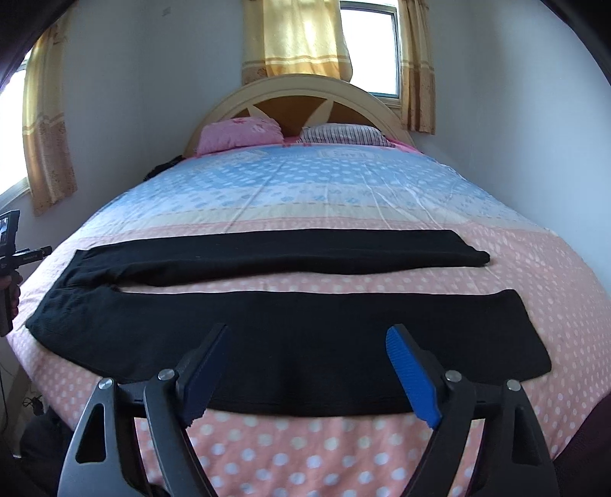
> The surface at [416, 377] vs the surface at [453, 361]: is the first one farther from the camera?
Nope
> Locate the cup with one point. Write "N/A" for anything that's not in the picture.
N/A
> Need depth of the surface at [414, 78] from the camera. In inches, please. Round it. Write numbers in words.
Forty-nine inches
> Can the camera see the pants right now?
Yep
